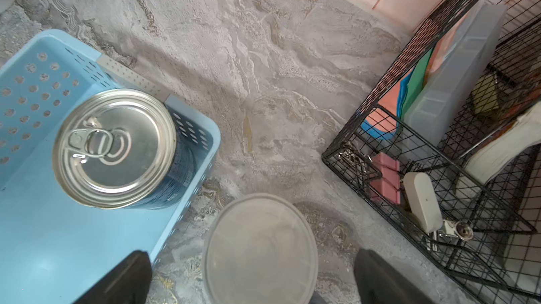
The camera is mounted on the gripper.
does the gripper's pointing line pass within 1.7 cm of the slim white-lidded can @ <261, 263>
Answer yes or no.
no
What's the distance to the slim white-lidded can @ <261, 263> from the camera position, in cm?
about 12.7 cm
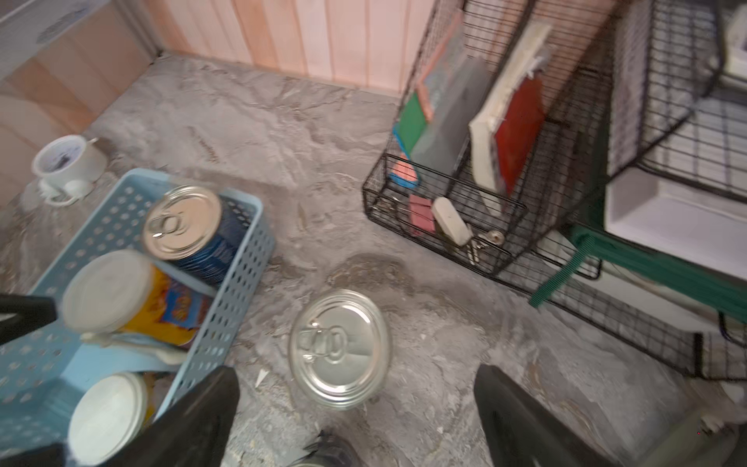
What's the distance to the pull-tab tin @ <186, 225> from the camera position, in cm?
about 28.3 cm
